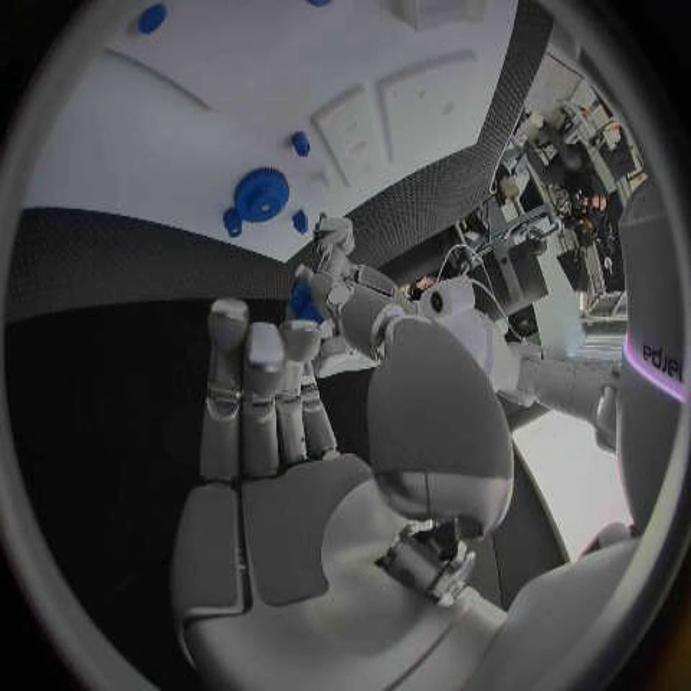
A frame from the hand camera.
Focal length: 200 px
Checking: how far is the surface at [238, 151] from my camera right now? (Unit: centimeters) 12.5 cm.
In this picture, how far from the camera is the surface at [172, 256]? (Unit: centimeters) 18.3 cm.
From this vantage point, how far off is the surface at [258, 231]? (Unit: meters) 0.239 m.
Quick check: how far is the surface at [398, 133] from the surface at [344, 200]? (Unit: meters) 0.115 m.
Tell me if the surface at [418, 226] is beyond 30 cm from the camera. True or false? True.
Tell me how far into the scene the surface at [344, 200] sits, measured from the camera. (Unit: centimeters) 26.4 cm.
